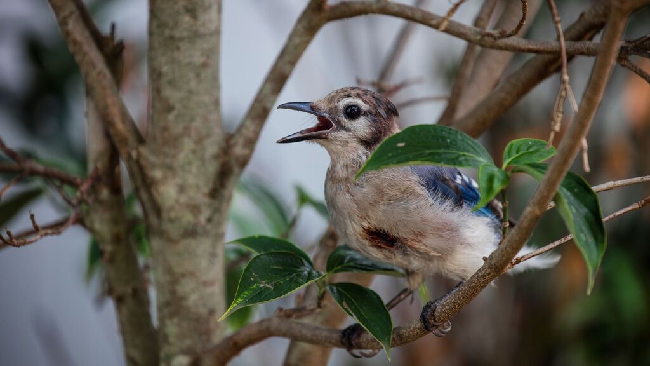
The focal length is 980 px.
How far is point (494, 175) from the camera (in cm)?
47.0
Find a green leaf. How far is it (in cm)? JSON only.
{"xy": [428, 149], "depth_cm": 47.7}
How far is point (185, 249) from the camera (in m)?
0.651
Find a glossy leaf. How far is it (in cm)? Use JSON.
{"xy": [578, 215], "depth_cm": 45.6}
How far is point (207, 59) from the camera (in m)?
0.652
